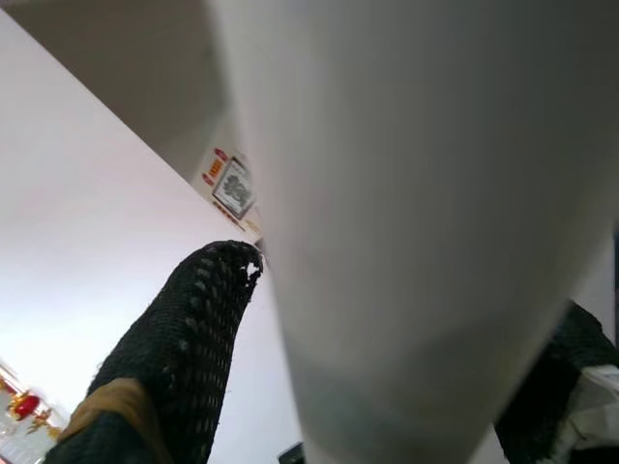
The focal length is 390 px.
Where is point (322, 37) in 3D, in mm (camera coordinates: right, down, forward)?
(2, -30, 61)

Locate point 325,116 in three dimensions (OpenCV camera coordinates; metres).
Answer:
(0.003, -0.018, 0.065)

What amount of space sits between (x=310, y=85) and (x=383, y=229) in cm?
2.7

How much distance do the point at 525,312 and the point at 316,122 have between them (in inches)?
1.84

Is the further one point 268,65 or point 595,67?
point 268,65

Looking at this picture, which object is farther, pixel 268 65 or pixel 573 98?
pixel 268 65

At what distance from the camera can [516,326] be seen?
0.208 ft

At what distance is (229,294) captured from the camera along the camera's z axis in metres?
0.081

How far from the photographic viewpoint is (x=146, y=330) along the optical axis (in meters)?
0.064

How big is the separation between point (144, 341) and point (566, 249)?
6.9 cm

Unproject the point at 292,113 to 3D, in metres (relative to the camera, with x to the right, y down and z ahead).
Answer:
(-0.003, -0.021, 0.071)

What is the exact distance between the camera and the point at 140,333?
6.4 centimetres

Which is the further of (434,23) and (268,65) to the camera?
(268,65)

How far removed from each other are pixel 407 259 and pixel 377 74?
0.029 m

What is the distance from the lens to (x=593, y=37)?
4.9 centimetres

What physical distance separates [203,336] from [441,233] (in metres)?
0.042

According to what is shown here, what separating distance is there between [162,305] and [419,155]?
0.050 meters

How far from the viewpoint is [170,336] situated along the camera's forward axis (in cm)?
6.1

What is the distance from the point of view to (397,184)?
0.061 meters

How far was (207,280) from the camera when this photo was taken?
0.253ft

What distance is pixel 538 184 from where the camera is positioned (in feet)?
0.182
